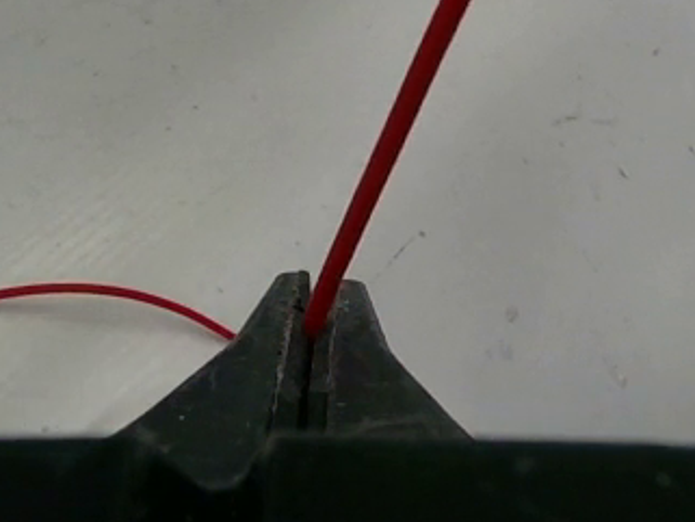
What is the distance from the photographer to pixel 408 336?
12.40 inches

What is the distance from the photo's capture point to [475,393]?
0.319 meters

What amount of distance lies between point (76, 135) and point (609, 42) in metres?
0.264

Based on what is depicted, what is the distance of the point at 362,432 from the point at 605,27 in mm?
381

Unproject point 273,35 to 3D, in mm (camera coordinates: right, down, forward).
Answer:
(-29, -90, 333)

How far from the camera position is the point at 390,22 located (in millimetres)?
360

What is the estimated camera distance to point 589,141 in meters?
0.386

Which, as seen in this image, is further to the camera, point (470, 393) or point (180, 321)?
point (470, 393)

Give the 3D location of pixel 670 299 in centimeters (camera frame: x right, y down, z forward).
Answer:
(14.2, 1.7, 37.5)

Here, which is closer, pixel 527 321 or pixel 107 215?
pixel 107 215

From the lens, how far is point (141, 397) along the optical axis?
0.884ft

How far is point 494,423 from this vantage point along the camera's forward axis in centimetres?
31.8

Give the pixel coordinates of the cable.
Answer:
(447, 33)

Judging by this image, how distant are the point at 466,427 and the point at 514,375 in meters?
0.030

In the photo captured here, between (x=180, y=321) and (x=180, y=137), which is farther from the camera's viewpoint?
(x=180, y=137)

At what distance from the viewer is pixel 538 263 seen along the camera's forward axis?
351 millimetres

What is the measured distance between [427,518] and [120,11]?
30.6cm

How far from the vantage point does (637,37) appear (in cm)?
42.4
